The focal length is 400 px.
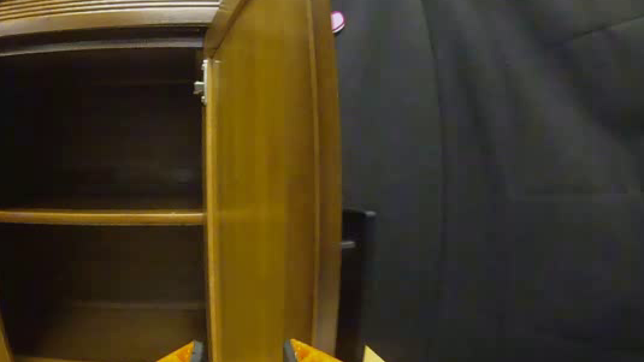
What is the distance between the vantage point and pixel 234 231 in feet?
0.95

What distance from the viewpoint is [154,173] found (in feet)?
2.30

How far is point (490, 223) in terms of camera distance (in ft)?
3.00

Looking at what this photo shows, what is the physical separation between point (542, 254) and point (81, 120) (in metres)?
1.05

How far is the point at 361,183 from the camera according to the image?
0.99 m

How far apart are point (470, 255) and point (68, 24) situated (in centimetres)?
101.4

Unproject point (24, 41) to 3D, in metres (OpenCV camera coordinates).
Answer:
(-0.324, -0.180, 0.309)

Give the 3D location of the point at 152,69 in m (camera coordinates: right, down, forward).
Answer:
(-0.243, -0.188, 0.502)

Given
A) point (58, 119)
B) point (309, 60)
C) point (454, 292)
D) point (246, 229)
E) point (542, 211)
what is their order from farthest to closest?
point (454, 292) > point (542, 211) > point (58, 119) > point (246, 229) > point (309, 60)

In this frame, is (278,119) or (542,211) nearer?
(278,119)

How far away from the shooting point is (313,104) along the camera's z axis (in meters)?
0.14

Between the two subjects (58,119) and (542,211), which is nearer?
(58,119)

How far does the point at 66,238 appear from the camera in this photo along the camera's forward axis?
26.13 inches

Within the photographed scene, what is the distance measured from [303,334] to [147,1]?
1.296ft

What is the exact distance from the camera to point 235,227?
28.3cm

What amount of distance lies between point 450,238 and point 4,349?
3.350ft

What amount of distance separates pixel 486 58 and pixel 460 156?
30.5cm

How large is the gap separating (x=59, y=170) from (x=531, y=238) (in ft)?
3.43

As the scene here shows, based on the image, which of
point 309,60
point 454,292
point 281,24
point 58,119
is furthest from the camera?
point 454,292

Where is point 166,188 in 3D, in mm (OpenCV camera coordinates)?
(-302, 18, 710)

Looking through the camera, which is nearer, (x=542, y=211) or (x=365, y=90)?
(x=542, y=211)

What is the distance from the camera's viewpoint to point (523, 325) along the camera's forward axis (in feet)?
2.56

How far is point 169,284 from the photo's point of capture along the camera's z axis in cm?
72.7
